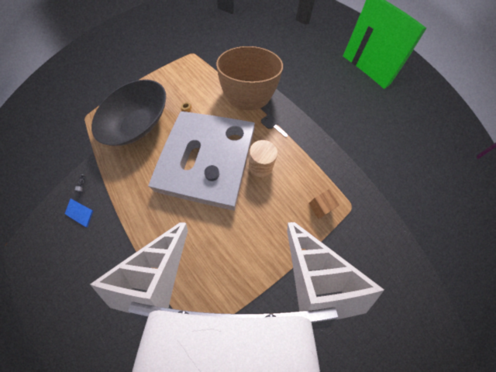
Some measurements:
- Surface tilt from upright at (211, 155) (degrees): 90°
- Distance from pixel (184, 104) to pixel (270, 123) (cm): 17.4 centimetres
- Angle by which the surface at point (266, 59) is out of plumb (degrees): 4°
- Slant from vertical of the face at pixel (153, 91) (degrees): 34°
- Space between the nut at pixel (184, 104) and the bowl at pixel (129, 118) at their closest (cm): 3.4 centimetres
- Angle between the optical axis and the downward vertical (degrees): 21°
